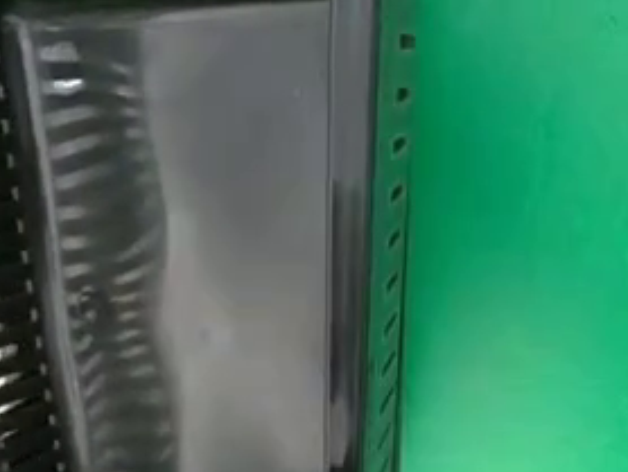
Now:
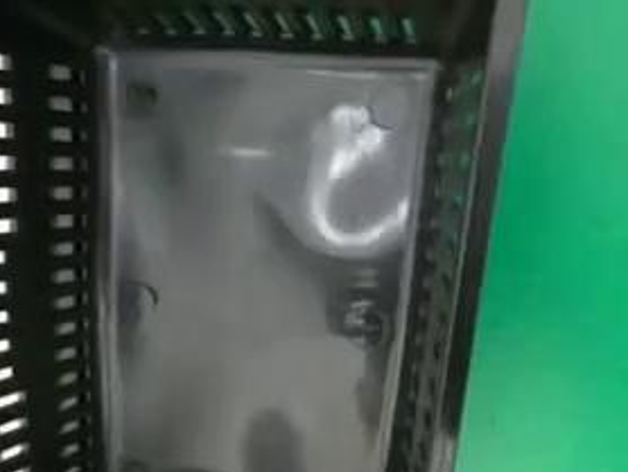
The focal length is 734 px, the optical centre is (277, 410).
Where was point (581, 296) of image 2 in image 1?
[529, 203]
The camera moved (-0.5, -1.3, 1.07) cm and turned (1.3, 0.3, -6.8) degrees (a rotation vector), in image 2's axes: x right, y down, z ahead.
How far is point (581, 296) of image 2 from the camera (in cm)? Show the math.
Match in image 1: (529, 203)
Lens distortion: small
Corrected for the turn = (529, 203) rotated by (-1.3, -0.3, 6.8) degrees = (545, 252)
Parallax in y = 252 - 296 = -44 px
Pixels from centre = 252 - 410 = -158 px
Depth = (focal length · move down - pixels from centre · move ahead) / parallax = (734 · (-1.3) - (-158) · 1.07) / (-44) = (-954.2 - (-169.06)) / (-44) = -785.14 / (-44) = 17.8 cm
